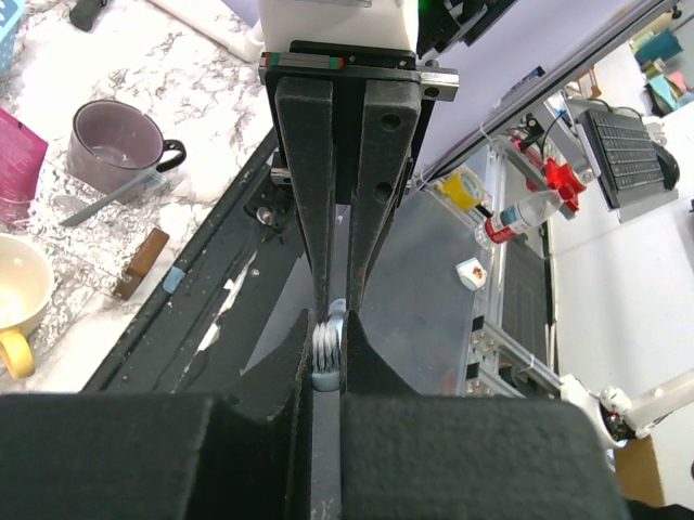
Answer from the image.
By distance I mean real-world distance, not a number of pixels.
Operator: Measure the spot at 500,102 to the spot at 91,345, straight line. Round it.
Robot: 77 cm
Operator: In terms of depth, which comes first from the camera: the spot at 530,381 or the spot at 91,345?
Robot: The spot at 91,345
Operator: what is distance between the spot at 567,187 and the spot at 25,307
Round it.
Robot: 142 cm
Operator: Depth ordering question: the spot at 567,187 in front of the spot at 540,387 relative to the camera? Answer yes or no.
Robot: No
